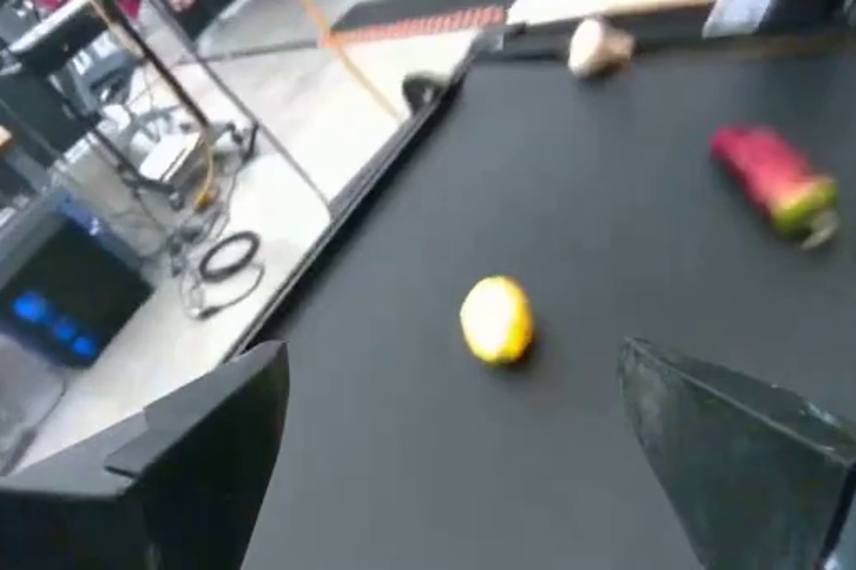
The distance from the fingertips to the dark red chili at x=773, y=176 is 38.4 cm.
